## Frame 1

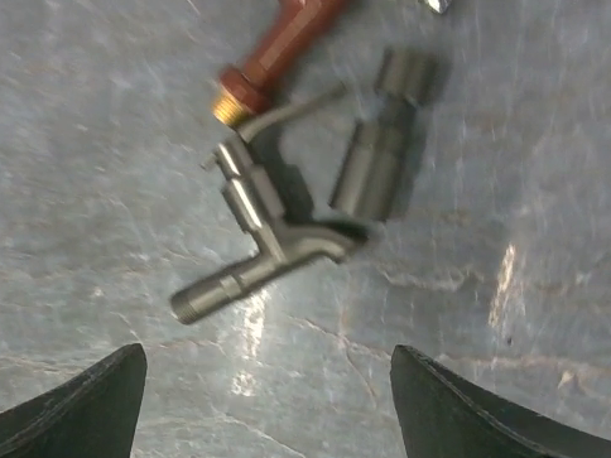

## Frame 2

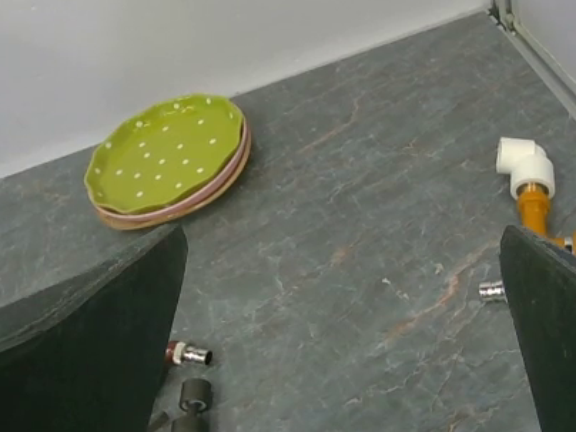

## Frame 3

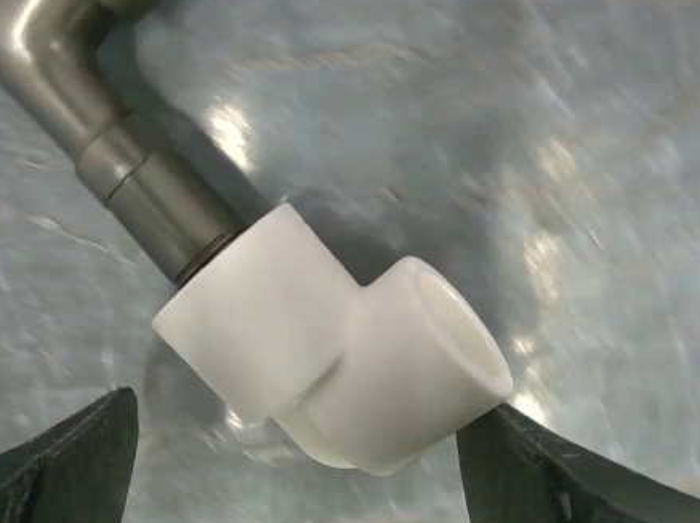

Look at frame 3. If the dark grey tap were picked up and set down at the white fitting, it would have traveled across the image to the right.
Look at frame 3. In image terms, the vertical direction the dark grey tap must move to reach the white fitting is down.
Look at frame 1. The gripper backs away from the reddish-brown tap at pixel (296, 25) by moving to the left.
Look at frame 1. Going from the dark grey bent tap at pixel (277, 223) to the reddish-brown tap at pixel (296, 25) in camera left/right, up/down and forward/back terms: 0.3 inches right, 3.3 inches up and 0.7 inches back.
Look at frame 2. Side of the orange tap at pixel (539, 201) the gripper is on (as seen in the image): left
